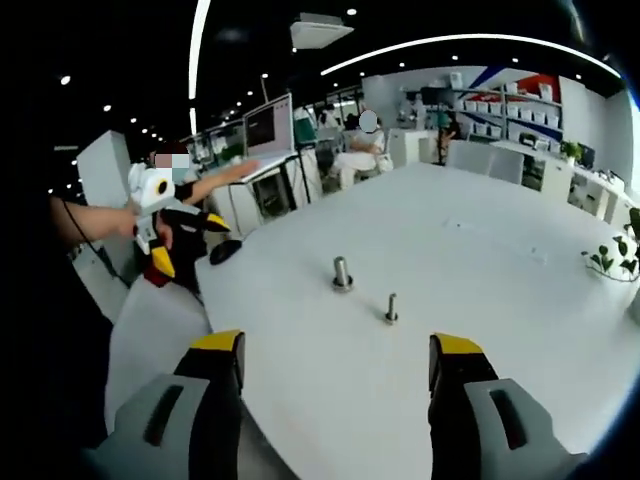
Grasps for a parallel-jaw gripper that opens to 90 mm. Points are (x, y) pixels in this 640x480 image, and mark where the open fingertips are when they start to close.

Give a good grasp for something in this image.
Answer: [[380, 311], [403, 312]]

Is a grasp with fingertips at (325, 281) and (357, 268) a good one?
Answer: Yes

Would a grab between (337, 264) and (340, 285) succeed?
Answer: Yes

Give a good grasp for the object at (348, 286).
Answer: [[328, 282], [354, 266]]

